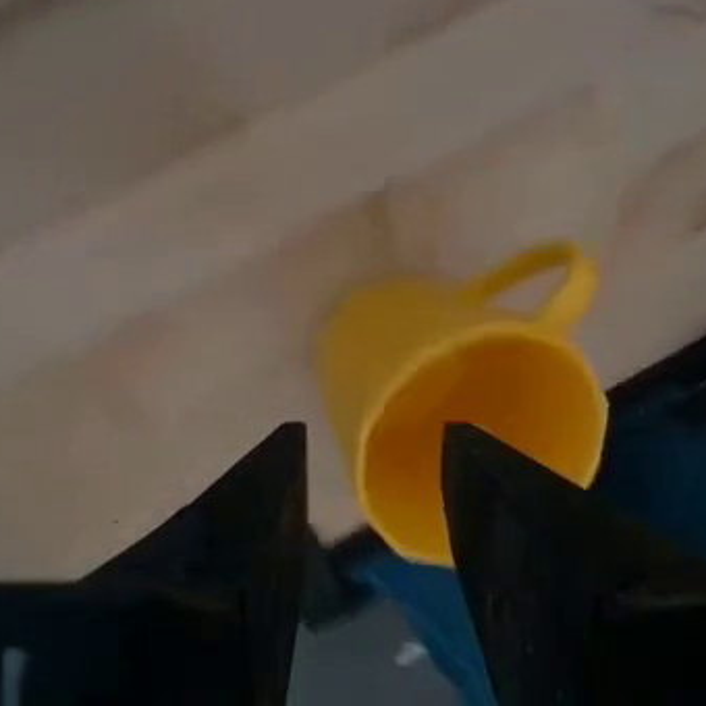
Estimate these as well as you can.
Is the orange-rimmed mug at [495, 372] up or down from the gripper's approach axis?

down

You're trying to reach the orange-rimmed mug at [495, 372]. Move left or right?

right

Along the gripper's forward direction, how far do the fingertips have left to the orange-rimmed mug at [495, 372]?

0.147 m

